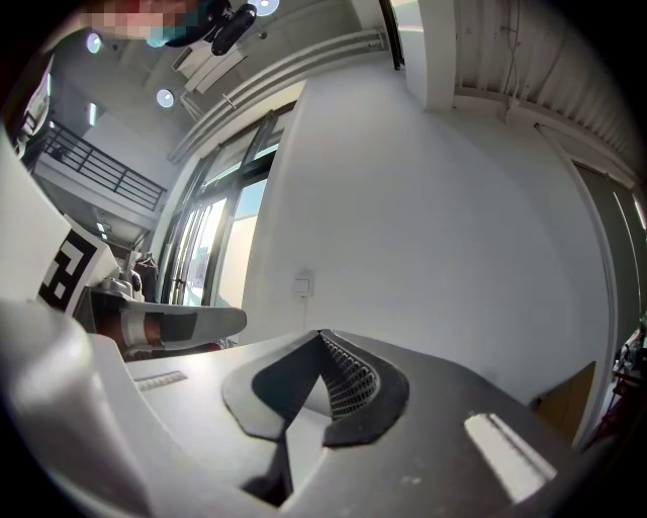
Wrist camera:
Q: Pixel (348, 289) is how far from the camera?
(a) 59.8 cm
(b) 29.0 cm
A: (a) 59.8 cm
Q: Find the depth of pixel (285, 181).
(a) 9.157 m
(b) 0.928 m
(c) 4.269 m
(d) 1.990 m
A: (b) 0.928 m
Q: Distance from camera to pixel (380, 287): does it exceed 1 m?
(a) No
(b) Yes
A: (a) No
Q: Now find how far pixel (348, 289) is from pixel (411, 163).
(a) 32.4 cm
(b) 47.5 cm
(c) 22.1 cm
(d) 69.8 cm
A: (d) 69.8 cm
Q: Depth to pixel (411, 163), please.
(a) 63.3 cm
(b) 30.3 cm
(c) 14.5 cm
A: (a) 63.3 cm
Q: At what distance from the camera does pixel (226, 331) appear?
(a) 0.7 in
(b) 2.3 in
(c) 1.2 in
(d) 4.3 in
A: (d) 4.3 in
